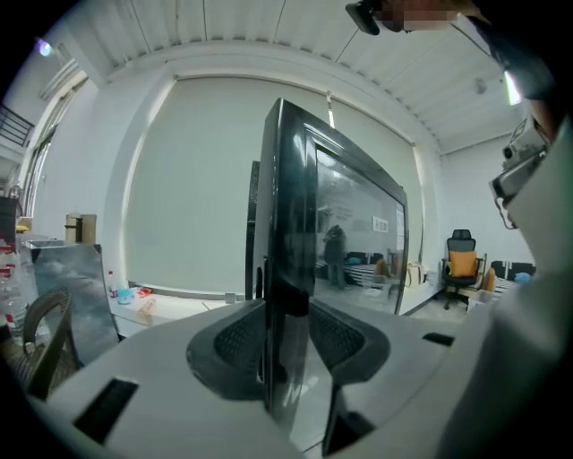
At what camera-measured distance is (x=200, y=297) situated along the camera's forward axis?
34.70 inches

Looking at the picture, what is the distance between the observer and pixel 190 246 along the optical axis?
2.796ft

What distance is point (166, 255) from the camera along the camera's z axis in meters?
0.808

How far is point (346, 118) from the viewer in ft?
3.870

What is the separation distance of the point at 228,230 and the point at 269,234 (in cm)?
89.2

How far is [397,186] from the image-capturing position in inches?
9.03

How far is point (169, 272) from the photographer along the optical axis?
811mm

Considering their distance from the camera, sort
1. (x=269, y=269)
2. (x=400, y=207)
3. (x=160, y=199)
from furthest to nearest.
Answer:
(x=160, y=199) → (x=400, y=207) → (x=269, y=269)

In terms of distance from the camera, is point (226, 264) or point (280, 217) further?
point (226, 264)

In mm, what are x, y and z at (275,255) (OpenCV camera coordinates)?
(-6, 18, 106)

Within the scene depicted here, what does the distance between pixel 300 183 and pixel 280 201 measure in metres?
0.026

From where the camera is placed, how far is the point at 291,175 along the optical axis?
11.2cm

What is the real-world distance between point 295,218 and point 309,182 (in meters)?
0.037

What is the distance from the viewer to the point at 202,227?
2.867ft

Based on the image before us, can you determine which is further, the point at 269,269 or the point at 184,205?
the point at 184,205

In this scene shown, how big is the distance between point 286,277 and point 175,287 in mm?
1144

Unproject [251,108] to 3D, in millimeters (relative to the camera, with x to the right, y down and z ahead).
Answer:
(-289, -1124, 945)

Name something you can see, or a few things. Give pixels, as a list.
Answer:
- orange chair (463, 261)
